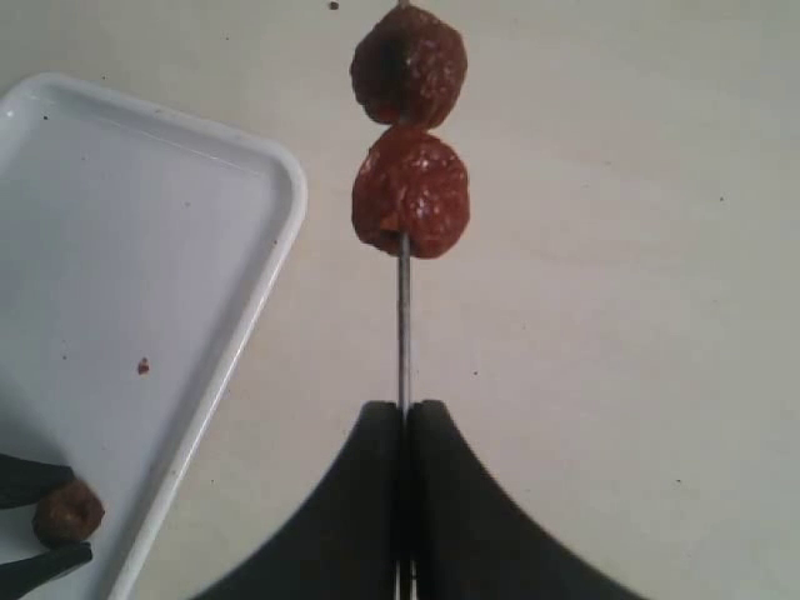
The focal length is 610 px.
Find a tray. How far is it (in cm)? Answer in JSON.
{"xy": [188, 251], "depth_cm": 28.3}
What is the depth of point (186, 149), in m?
0.298
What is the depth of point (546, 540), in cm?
7.2
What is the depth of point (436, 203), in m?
0.111
